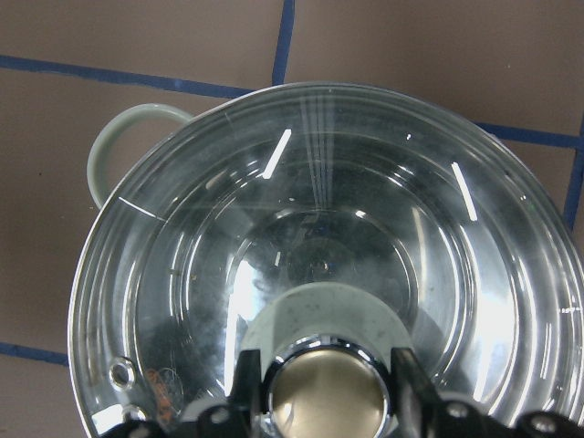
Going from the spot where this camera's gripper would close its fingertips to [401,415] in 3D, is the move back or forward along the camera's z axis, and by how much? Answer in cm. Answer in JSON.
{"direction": "back", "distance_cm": 1.9}

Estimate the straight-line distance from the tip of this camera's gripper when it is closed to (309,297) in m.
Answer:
0.03

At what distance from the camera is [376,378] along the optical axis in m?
0.15

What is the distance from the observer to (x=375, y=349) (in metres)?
0.15

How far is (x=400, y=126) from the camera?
20.3cm

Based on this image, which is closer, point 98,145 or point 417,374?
point 417,374

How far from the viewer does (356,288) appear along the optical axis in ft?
0.56

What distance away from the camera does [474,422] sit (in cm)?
10.6

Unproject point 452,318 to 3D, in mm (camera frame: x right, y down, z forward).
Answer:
(99, 62, 265)

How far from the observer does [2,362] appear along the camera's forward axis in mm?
361

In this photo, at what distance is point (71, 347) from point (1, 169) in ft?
0.75

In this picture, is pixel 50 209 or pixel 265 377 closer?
pixel 265 377

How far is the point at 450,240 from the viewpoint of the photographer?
26.0 centimetres

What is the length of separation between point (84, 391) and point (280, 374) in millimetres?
112

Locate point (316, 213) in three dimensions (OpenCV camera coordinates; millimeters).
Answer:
(14, -4, 270)

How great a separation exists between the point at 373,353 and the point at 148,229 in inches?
5.07

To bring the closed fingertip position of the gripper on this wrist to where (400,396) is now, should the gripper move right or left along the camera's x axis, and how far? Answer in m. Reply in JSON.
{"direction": "right", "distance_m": 0.024}

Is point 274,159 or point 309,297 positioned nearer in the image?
point 309,297

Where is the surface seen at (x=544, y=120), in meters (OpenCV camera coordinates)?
(0.192, -0.076, 0.325)

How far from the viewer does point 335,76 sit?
33.2cm

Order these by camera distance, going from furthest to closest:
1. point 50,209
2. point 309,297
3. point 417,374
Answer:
point 50,209 → point 309,297 → point 417,374

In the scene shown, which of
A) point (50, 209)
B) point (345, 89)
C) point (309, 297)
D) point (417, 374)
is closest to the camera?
point (417, 374)

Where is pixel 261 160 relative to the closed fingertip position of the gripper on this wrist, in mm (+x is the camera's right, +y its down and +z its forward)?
(-29, -89, 64)

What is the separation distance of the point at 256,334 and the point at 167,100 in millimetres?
236

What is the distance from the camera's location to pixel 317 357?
0.479 feet

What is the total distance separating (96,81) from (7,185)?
115 millimetres

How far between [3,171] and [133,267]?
8.61 inches
